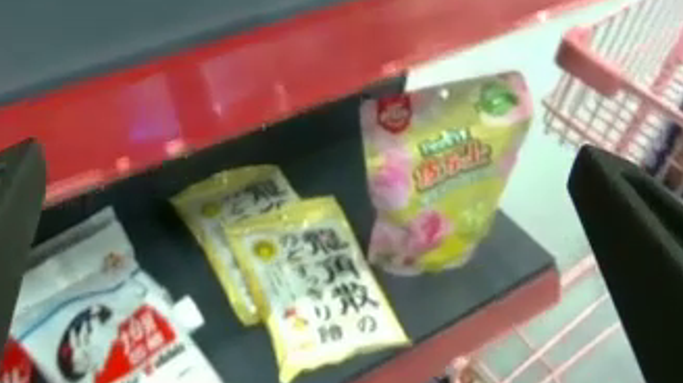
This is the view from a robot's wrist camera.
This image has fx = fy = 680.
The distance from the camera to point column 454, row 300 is 72 cm.
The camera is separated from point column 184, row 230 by 74 cm.
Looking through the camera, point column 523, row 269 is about 76 cm away.
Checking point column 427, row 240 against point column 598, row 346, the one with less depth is point column 427, row 240.
